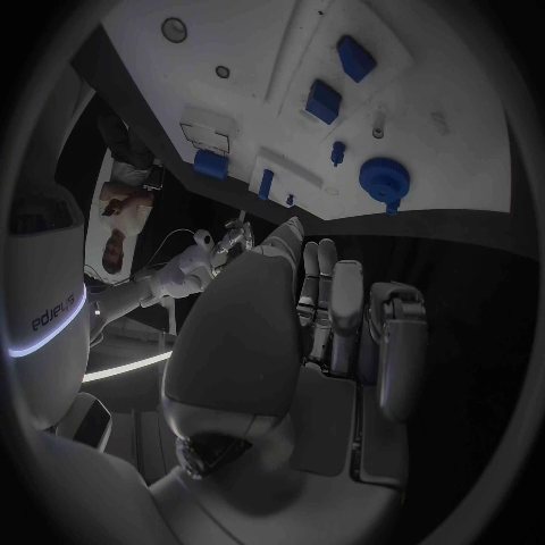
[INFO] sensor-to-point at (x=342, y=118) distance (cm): 9.6
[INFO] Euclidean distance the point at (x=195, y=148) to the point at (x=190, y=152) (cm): 6.0
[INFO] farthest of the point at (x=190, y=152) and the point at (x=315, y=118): point at (x=190, y=152)
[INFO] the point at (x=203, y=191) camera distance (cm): 52.8
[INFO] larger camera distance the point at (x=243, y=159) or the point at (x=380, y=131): point at (x=243, y=159)
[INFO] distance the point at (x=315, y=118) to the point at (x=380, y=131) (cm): 5.7
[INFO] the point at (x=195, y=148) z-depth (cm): 20.1
